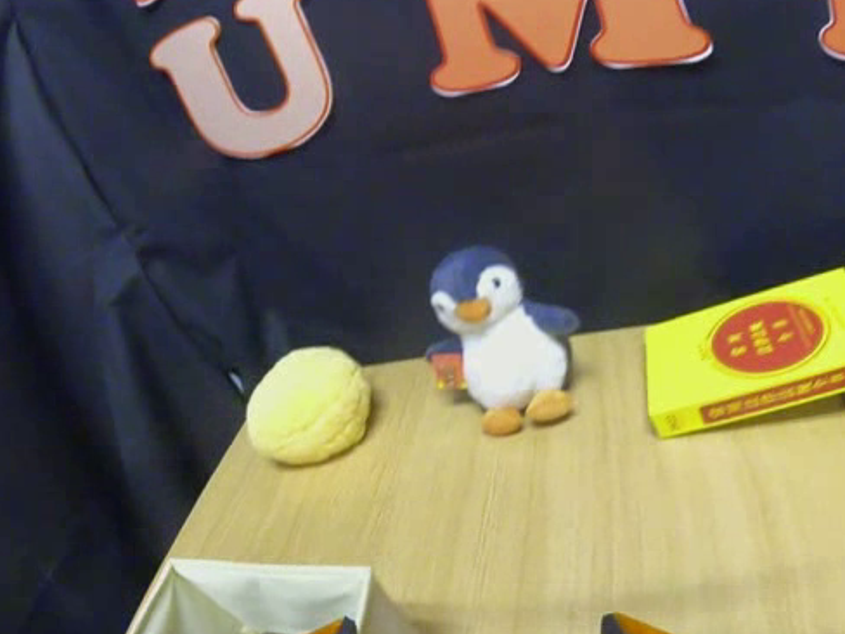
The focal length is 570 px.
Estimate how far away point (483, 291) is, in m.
0.587
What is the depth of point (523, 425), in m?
0.644
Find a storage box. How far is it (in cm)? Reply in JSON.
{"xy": [246, 619], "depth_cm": 43.2}
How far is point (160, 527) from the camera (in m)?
1.046
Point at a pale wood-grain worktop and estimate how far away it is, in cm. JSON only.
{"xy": [731, 532], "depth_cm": 45.3}
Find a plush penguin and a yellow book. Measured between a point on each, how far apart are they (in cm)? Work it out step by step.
Plush penguin: at (501, 342), depth ≈ 62.5 cm
Yellow book: at (769, 350), depth ≈ 52.8 cm
Offset in the image plane ≈ 27.4 cm
Depth offset = 62.5 - 52.8 = 9.7 cm
Distance = √(offset in the image plane² + depth offset²) = √(27.4² + 9.7²) = 29.1 cm
